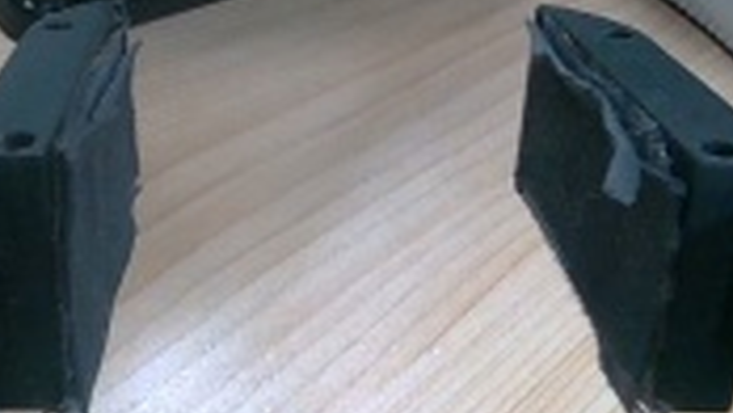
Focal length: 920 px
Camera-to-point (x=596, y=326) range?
10.1 centimetres.
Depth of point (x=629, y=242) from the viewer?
9.3 centimetres.
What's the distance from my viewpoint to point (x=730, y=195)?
8.2 centimetres.
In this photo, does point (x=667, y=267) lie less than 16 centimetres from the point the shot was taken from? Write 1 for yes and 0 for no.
1
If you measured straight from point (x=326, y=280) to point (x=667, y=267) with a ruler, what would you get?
15.1 centimetres.
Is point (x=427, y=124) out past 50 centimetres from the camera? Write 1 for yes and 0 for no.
0
